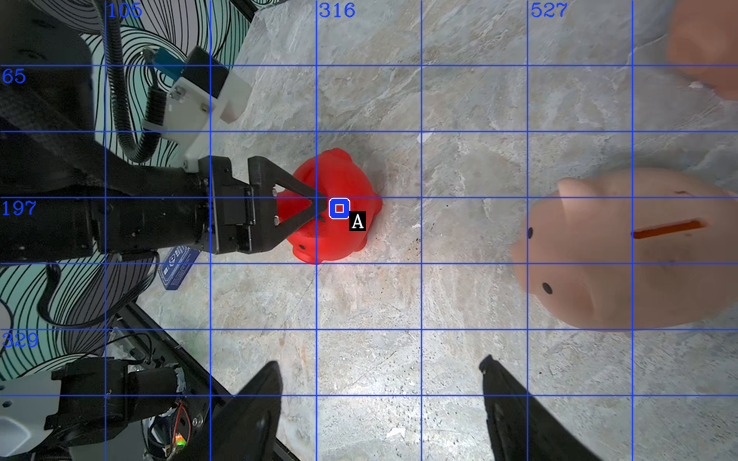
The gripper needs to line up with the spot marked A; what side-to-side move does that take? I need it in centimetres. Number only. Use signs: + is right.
-4.0

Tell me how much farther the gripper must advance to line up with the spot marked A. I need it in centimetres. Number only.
19.0

